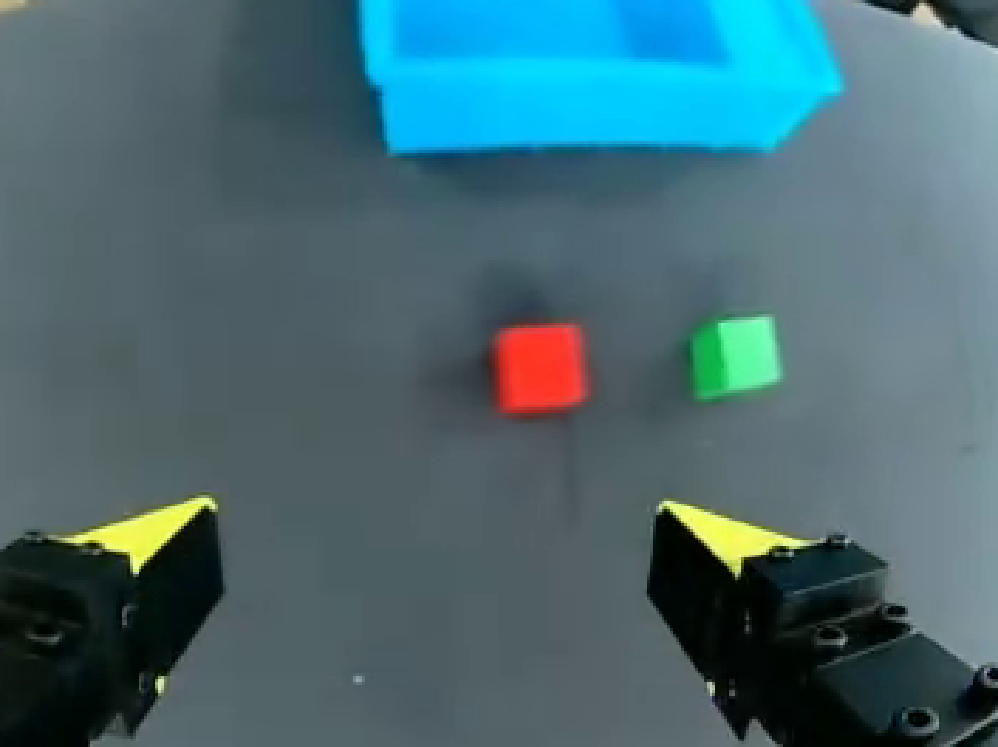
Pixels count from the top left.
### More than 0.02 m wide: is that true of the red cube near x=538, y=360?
yes

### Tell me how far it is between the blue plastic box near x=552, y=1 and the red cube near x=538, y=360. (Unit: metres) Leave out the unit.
0.221

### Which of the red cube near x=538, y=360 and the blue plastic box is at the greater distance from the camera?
blue plastic box

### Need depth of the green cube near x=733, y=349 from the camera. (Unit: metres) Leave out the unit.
0.236

